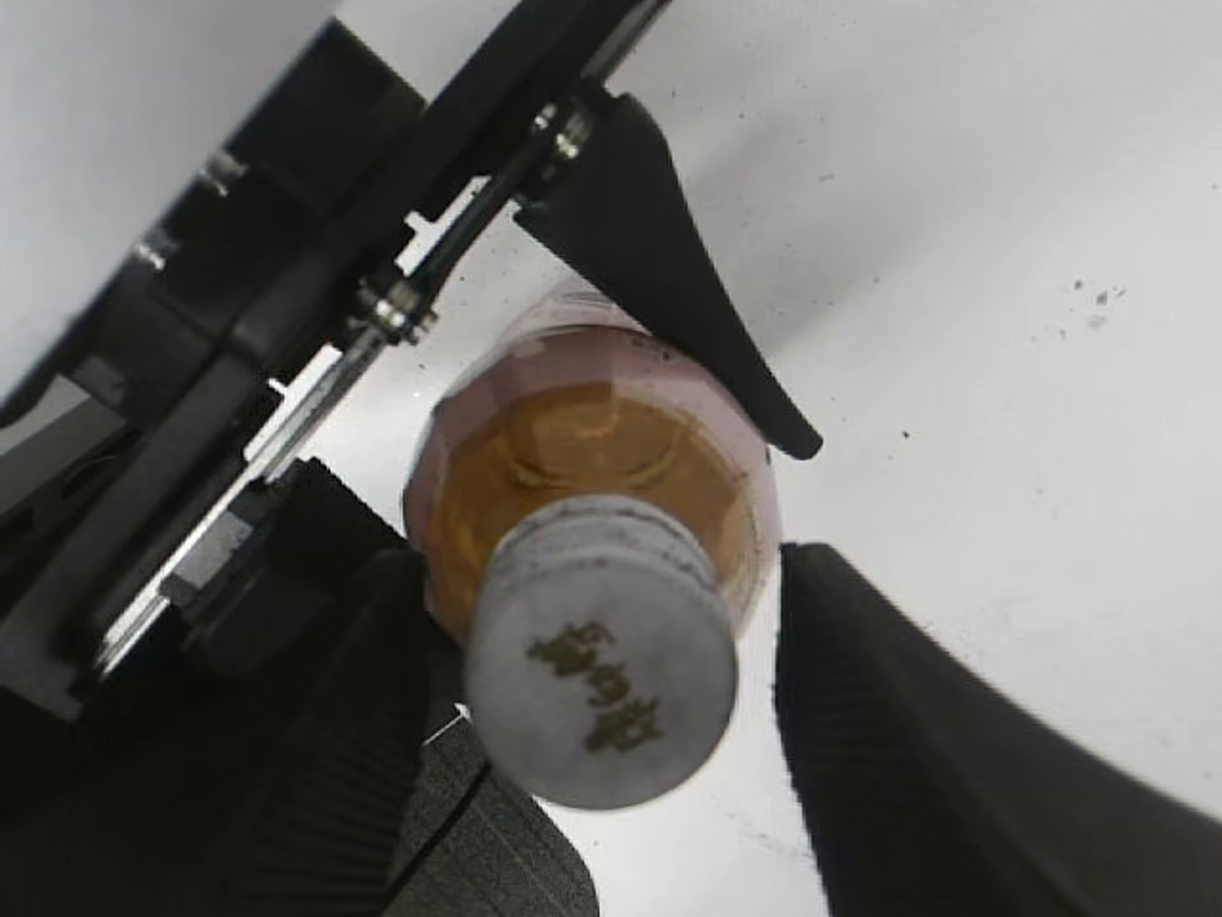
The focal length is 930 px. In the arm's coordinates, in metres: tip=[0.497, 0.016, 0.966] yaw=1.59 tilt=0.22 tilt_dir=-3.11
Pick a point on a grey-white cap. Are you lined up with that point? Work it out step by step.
Grey-white cap: at (602, 677)
Where the gripper would land: (606, 619)
Error right in the picture ≈ 0.000 m
Error up in the picture ≈ 0.003 m
Picture right, in the arm's axes = (cos(yaw), sin(yaw)) = (cos(1.59), sin(1.59)) = (-0.019, 1.000)
Picture up, in the arm's axes = (-sin(yaw), cos(yaw)) = (-1.000, -0.019)
Move = error right · picture right + error up · picture up = 0.000 · (-0.019, 1.000) + 0.003 · (-1.000, -0.019) = (-0.003, 0.000) m
Goal = tip + move = (0.497, 0.016) + (-0.003, 0.000) = (0.494, 0.016) m
Distance to move = √((-0.003)² + 0.000²) = 0.003 m
Lined up (within 0.02 m)? 0.003 < 0.02, so yes
